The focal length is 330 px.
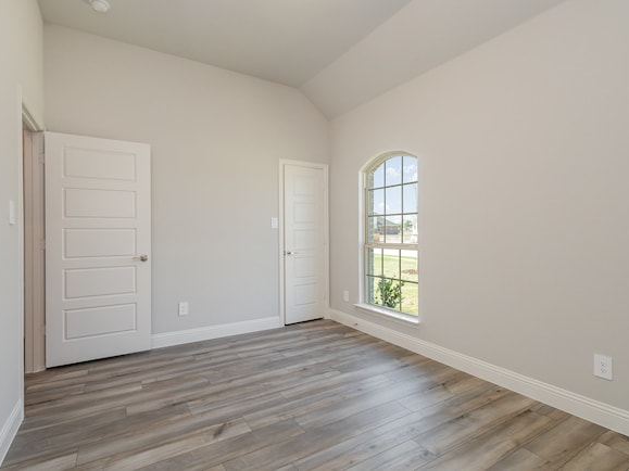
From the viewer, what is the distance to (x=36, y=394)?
96.0 inches

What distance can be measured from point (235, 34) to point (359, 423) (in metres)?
3.44

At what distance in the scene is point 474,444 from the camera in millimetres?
1908

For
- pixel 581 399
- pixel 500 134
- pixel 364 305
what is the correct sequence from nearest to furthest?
pixel 581 399
pixel 500 134
pixel 364 305

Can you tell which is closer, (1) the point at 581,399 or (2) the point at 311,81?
(1) the point at 581,399

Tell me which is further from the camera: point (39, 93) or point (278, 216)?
point (278, 216)

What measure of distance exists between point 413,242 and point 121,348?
10.1ft

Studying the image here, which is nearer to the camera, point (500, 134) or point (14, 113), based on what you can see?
point (14, 113)

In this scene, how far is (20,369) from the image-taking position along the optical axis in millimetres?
2103

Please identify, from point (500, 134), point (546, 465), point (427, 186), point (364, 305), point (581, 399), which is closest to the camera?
point (546, 465)

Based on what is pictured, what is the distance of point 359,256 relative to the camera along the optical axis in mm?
4131

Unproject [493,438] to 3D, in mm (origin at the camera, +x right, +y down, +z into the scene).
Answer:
(1032, 1175, 1959)

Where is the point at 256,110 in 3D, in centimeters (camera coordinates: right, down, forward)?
(-70, -152, 404)

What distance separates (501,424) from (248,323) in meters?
2.68

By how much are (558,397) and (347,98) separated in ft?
11.5

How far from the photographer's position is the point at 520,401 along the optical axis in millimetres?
2418

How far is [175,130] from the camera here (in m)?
3.52

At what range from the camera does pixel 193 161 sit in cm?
362

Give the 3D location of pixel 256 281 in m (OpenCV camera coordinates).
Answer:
(-0.70, 0.56, 4.03)

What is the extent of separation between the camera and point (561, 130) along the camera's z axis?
232cm

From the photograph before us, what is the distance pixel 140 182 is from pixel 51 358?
175 cm

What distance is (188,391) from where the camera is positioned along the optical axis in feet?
8.23

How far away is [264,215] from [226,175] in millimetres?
656
